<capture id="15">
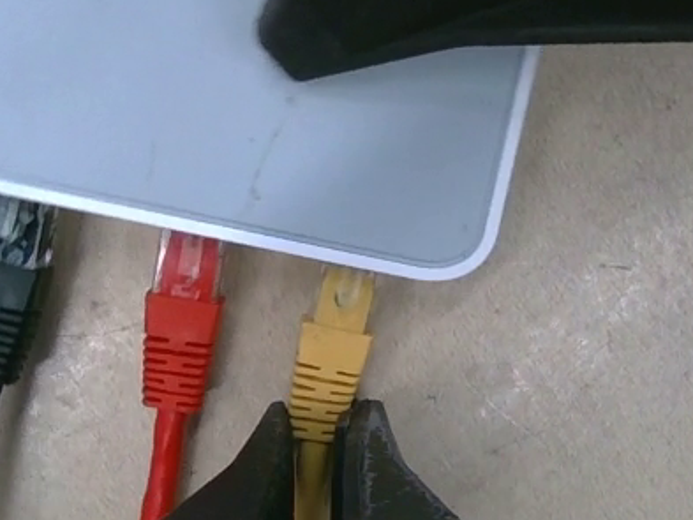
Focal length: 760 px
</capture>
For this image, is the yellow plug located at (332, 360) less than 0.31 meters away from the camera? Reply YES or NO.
YES
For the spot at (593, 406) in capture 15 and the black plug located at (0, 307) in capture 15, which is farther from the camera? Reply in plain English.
The more distant is the spot at (593, 406) in capture 15.
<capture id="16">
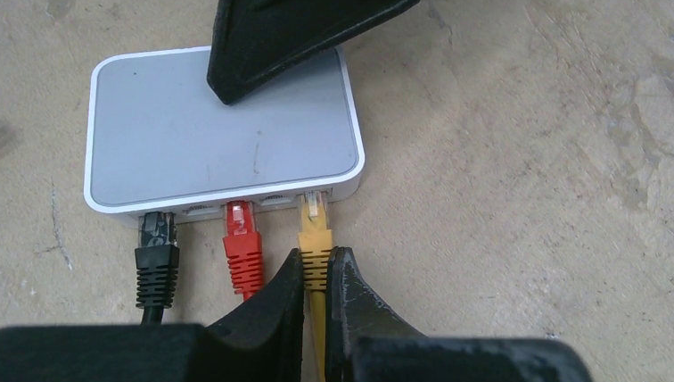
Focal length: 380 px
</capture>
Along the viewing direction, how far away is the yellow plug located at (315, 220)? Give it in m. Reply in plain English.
Estimated at 0.146 meters.
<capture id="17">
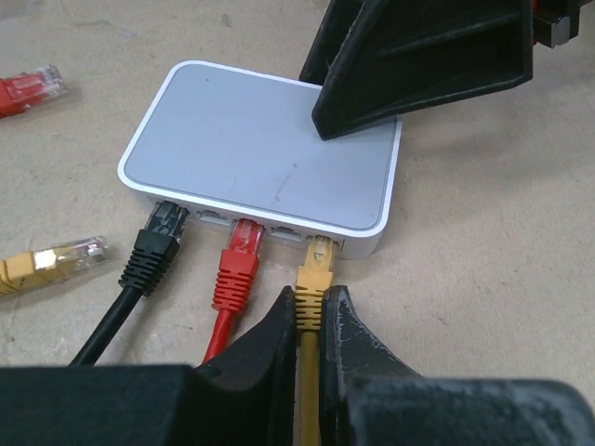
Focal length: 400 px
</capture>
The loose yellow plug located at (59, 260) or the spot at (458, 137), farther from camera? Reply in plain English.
The spot at (458, 137), I'd say.
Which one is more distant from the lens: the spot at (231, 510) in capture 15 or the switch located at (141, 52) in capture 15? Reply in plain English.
That would be the switch located at (141, 52) in capture 15.
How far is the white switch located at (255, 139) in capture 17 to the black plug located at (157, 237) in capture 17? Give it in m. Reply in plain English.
Estimated: 0.052 meters.
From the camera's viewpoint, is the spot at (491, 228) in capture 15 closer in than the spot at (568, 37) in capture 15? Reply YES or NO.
NO
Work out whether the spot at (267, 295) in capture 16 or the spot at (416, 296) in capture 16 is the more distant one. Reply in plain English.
That's the spot at (416, 296) in capture 16.
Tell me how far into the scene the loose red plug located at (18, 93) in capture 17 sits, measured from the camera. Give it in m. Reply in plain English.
The loose red plug located at (18, 93) in capture 17 sits about 0.189 meters away.
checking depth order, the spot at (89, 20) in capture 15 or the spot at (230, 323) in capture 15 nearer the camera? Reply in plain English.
The spot at (89, 20) in capture 15.
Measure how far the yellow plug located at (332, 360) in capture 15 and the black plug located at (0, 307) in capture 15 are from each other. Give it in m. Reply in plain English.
Approximately 0.059 meters.
